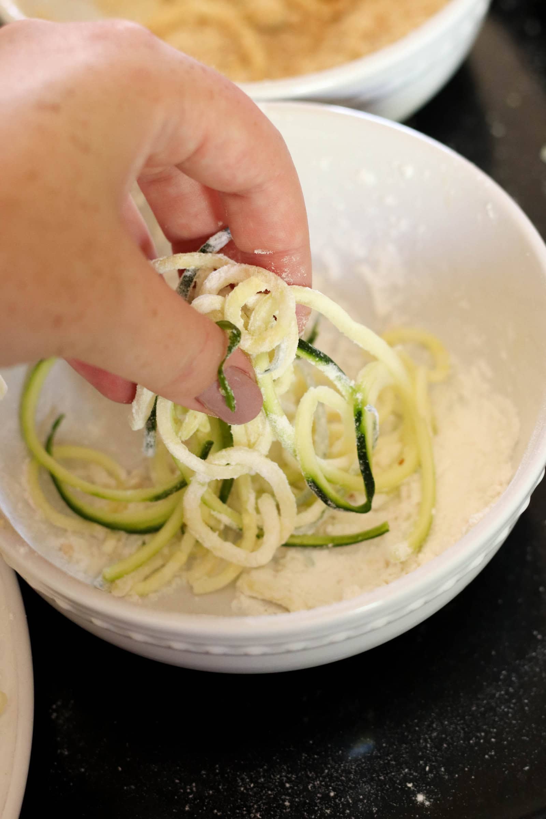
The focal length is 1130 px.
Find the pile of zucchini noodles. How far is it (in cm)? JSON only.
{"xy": [263, 455], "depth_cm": 37.6}
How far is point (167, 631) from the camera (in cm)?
31.8
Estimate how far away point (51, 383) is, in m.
0.422
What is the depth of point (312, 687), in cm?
36.6
